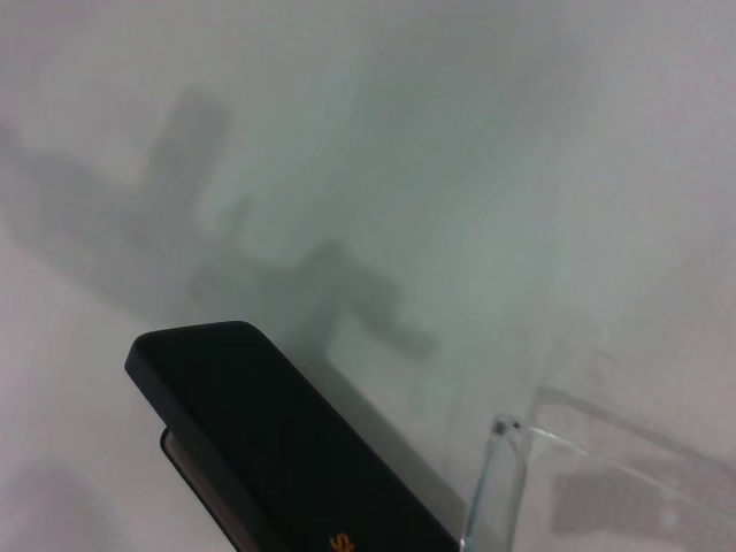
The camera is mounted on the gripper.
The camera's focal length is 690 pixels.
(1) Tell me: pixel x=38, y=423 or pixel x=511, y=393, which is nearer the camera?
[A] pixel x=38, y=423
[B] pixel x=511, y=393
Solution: [B]
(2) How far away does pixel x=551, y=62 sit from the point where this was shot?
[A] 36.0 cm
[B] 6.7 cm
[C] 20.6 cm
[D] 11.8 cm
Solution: [A]
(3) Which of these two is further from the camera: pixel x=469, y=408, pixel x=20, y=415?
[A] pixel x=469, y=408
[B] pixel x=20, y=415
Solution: [B]
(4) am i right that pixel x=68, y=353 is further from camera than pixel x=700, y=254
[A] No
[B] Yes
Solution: [B]
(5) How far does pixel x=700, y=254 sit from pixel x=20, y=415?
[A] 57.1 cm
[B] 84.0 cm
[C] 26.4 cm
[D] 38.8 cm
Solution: [D]
